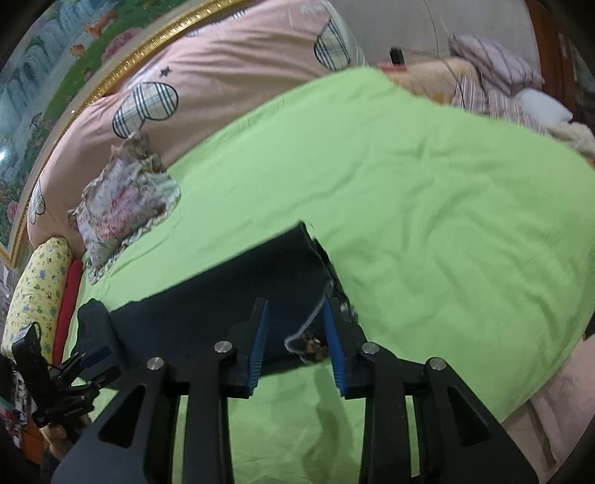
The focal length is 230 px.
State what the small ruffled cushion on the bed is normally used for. It is normally used for resting against or for decorating a bed.
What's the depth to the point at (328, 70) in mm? 519 millimetres
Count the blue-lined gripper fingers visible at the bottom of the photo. There are two blue-lined gripper fingers.
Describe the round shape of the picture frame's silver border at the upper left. The visible border of the picture frame is gold, not silver.
